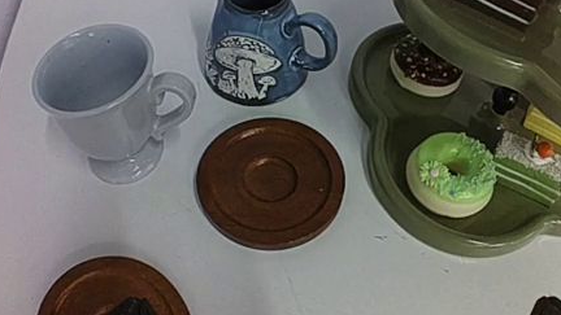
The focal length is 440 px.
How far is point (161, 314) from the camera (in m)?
0.241
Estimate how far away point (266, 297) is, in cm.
26.6
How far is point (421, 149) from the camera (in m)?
0.321
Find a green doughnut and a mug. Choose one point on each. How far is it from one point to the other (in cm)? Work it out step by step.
Green doughnut: at (451, 170), depth ≈ 32.0 cm
Mug: at (95, 83), depth ≈ 29.4 cm
Difference in the image plane ≈ 27.3 cm
Depth difference = 32.0 - 29.4 = 2.6 cm
Straight-line distance = sqrt(difference in the image plane^2 + depth difference^2) = sqrt(27.3^2 + 2.6^2) = 27.4 cm
